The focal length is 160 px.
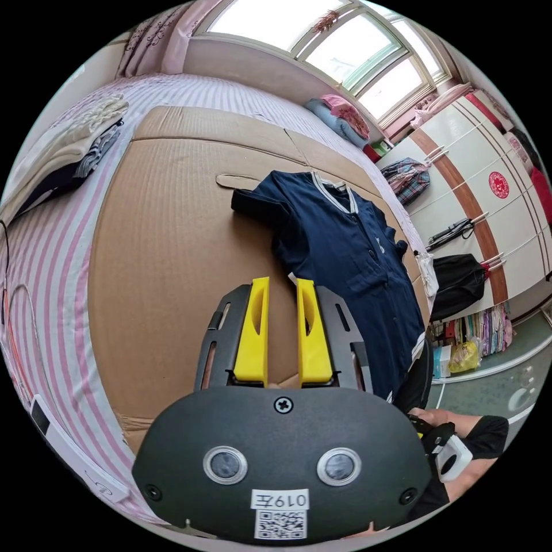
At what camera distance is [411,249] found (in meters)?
0.850

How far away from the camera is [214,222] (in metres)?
0.249

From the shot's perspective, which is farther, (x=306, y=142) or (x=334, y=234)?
(x=306, y=142)

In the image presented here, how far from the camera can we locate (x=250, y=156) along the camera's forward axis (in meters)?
0.365

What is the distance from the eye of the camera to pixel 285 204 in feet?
0.892

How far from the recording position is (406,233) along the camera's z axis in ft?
3.457

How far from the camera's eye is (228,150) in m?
0.333

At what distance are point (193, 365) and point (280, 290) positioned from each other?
17.4 centimetres

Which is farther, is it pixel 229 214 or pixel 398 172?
pixel 398 172

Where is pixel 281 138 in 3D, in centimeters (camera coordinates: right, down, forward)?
(1.1, -56.1, 49.7)

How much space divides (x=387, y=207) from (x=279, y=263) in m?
1.035

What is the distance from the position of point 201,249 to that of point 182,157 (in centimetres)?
24.8

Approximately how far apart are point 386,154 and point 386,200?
75.34 inches

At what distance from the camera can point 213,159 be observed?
0.979ft

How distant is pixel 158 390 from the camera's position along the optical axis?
13.4cm

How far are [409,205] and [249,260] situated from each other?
2692 mm

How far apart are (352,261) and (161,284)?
16.13 inches

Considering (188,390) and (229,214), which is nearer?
(188,390)

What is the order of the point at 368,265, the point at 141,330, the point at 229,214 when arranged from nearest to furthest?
the point at 141,330 → the point at 229,214 → the point at 368,265

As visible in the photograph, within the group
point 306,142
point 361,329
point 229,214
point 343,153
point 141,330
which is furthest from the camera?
point 343,153

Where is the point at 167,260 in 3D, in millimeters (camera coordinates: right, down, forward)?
(-155, -28, 194)

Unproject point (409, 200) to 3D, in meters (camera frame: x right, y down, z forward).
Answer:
(1.852, -1.130, 1.669)

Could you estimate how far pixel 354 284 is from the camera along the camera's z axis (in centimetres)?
36.7
